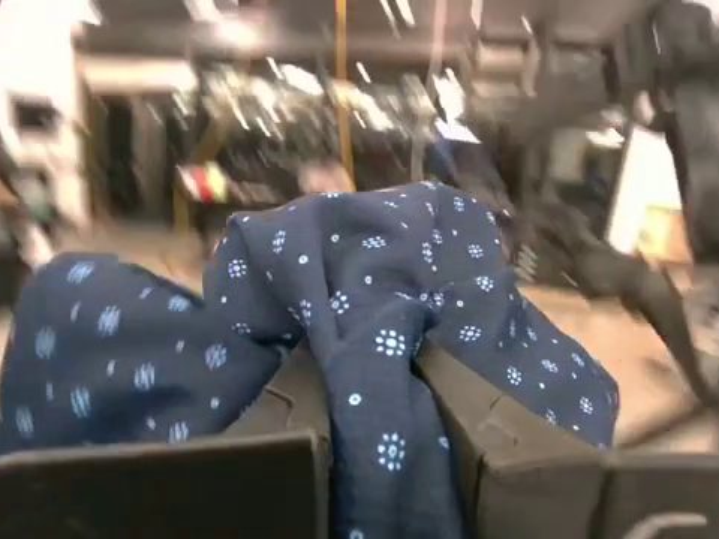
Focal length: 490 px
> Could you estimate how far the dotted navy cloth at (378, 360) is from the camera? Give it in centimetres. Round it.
About 8 cm.
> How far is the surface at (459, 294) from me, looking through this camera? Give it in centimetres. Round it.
About 11 cm.
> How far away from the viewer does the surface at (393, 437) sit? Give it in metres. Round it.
About 0.07 m.
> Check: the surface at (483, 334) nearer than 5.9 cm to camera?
Nope.
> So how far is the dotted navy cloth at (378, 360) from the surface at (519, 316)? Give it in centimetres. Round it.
About 5 cm.
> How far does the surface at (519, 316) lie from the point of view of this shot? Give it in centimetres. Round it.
About 12 cm.
